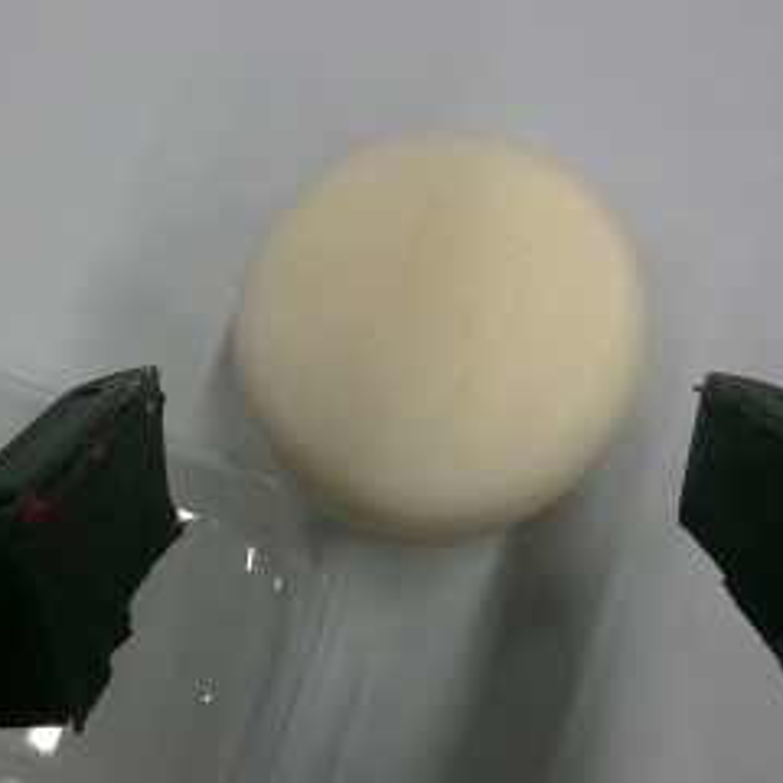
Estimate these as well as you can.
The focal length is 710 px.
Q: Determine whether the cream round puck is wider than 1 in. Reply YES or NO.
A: YES
